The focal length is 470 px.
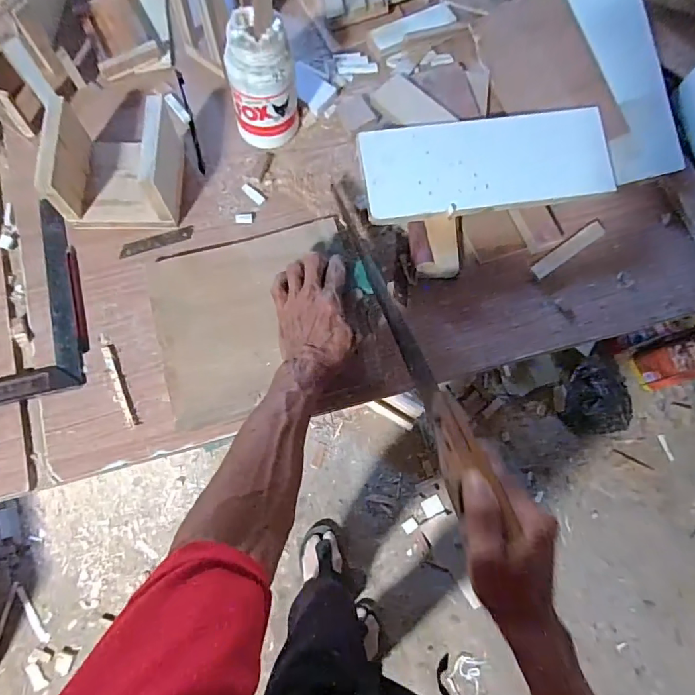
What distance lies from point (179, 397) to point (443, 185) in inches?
15.46

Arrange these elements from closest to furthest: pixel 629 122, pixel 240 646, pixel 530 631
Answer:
pixel 240 646 → pixel 530 631 → pixel 629 122

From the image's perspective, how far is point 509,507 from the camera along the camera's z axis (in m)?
0.355

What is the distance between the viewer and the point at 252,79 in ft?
1.758

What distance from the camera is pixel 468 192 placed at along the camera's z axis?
1.913 feet

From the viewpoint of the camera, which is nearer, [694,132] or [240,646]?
[240,646]

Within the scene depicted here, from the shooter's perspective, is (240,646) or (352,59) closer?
(240,646)

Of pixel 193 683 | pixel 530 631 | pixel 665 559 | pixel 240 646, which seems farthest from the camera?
pixel 665 559

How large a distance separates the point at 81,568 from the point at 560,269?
126.7 cm

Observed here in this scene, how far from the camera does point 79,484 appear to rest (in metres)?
1.178

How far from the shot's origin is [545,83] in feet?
2.183

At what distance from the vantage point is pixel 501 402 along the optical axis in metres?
1.310

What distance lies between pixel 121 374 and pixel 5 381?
13.0 centimetres

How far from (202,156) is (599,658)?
1388 millimetres

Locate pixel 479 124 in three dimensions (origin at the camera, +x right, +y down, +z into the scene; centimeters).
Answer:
(16.0, -27.1, 60.3)

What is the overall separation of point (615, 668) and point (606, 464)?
1.626 ft

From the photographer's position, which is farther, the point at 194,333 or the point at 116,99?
the point at 116,99

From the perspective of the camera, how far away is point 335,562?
1.109 meters

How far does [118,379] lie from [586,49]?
73.1 cm

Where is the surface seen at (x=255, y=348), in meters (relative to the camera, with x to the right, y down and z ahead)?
(-0.104, 0.003, 0.520)

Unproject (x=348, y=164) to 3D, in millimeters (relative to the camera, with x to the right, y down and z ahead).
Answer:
(0, -238, 636)

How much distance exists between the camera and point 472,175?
0.586 metres

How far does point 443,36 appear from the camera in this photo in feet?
2.276
